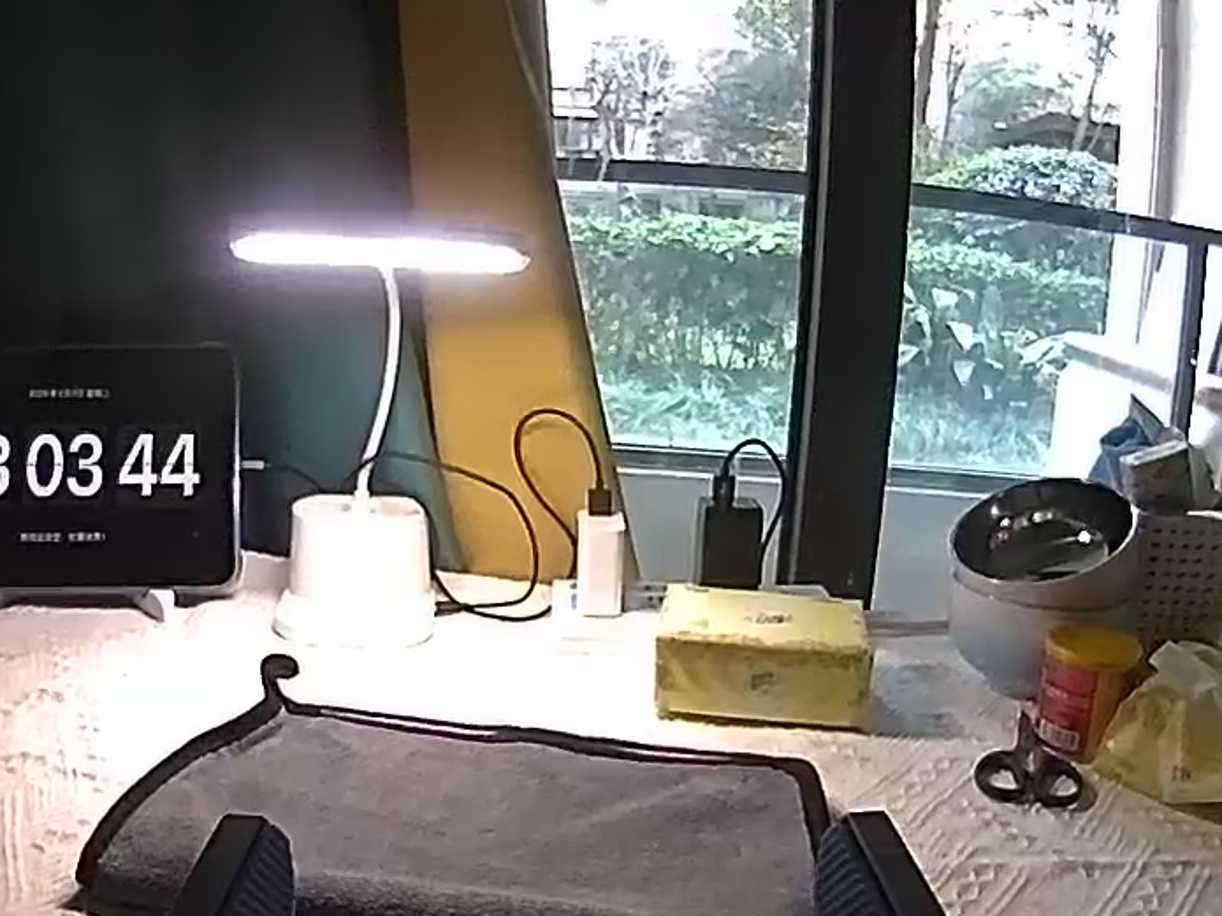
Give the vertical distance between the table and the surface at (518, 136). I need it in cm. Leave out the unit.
31.1
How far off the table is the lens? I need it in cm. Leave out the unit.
26.0
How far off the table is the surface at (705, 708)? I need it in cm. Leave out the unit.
0.0
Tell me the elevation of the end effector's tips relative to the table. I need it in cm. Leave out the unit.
18.7
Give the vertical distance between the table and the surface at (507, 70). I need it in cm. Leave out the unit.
35.2
